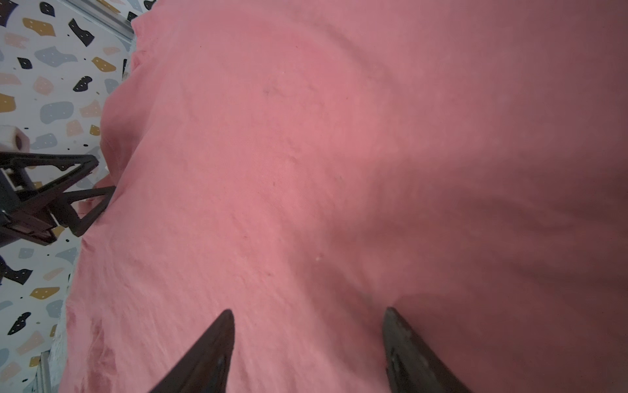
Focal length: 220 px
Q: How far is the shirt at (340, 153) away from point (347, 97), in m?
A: 0.032
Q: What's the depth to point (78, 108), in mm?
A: 502
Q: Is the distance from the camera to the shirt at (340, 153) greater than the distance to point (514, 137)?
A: Yep
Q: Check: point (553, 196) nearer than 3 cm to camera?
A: Nope
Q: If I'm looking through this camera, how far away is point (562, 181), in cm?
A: 7.4
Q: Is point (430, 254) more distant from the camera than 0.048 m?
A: Yep
